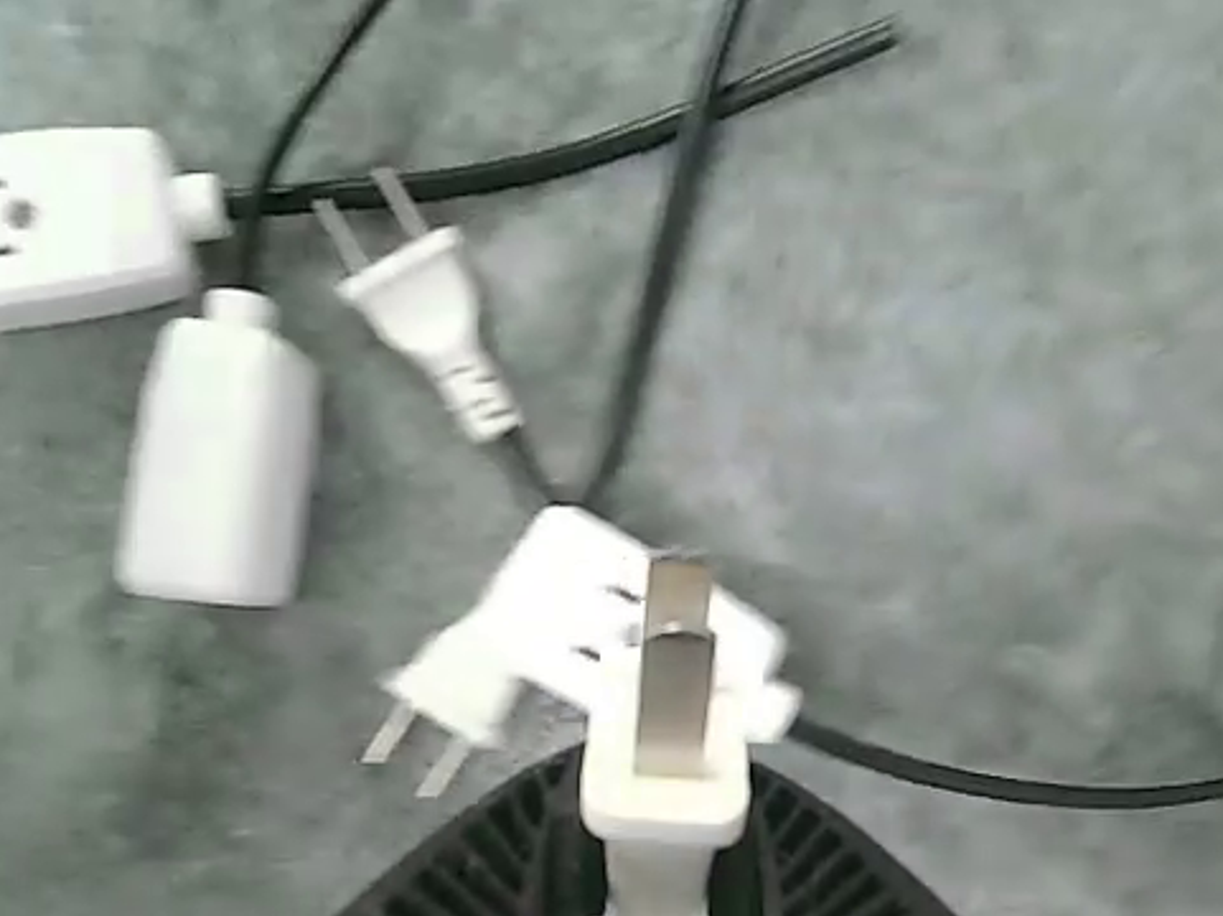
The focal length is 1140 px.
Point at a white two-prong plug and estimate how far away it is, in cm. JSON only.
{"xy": [652, 749], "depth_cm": 12.0}
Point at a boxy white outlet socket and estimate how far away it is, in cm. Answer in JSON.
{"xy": [39, 227], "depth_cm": 20.3}
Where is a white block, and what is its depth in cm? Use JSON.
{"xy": [578, 622], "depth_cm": 19.8}
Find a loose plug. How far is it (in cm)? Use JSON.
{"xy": [438, 334], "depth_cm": 21.6}
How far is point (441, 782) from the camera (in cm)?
22.8
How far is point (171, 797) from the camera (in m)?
0.226
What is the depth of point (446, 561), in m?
0.226
